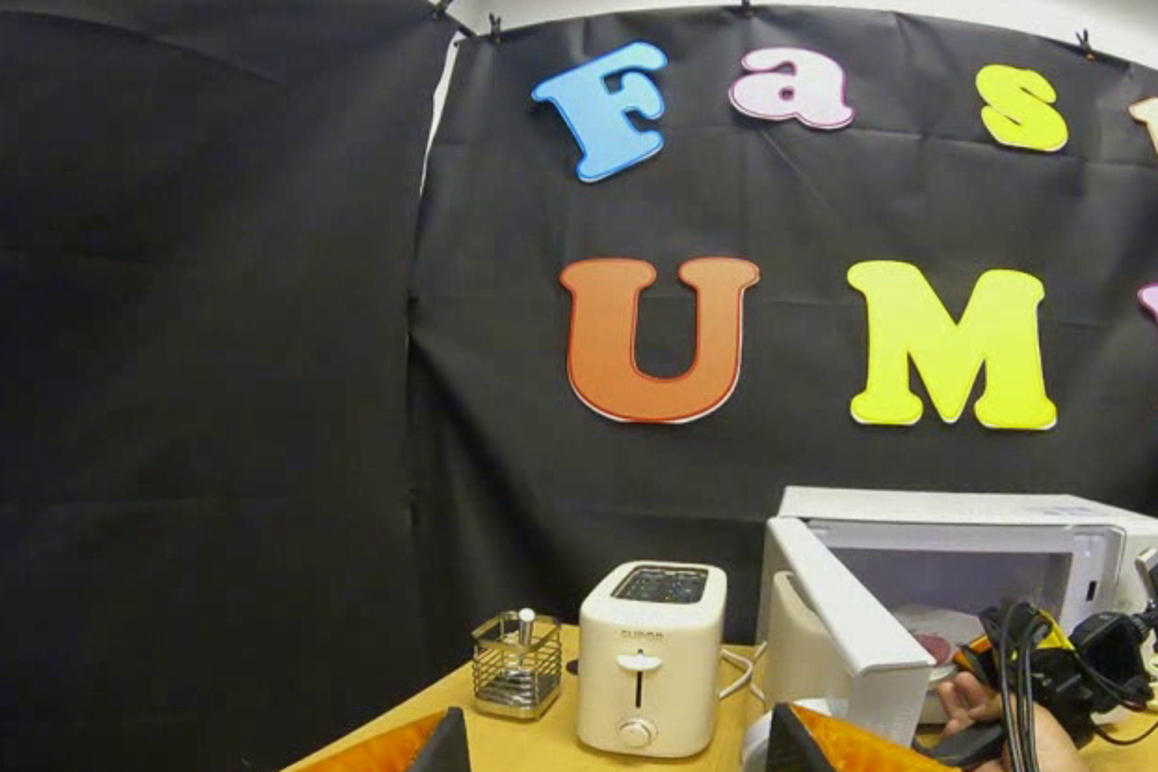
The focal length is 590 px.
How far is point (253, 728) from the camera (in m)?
0.664
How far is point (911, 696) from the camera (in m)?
0.179
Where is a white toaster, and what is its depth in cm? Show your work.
Position in the image: (655, 605)
Endpoints: (579, 654), (718, 663)
Size in pixels = √((718 - 579)² + (663 - 654)²) = 139 px
Actual size ≈ 11.6 cm
Distance = focal length · actual size / size in pixels = 590 · 11.6 / 139 = 49.2 cm
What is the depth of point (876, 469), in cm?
82.9
